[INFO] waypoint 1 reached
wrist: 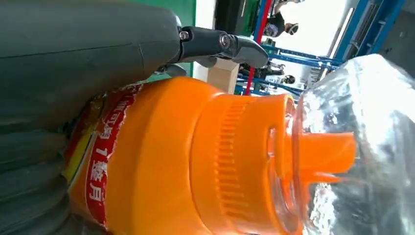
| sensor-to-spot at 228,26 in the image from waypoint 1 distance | 99.7 cm |
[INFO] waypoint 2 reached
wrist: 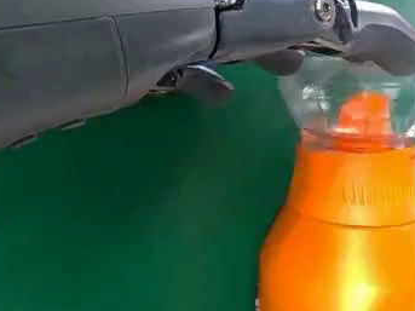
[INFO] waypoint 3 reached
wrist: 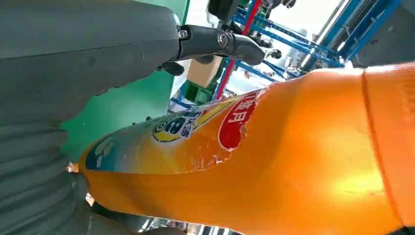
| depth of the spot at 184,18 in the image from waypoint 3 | 77.9 cm |
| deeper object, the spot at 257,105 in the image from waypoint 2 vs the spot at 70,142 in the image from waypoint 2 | the spot at 257,105 in the image from waypoint 2 |
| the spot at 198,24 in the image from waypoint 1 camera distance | 80.0 cm |
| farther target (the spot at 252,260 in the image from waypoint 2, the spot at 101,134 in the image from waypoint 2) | the spot at 252,260 in the image from waypoint 2 |
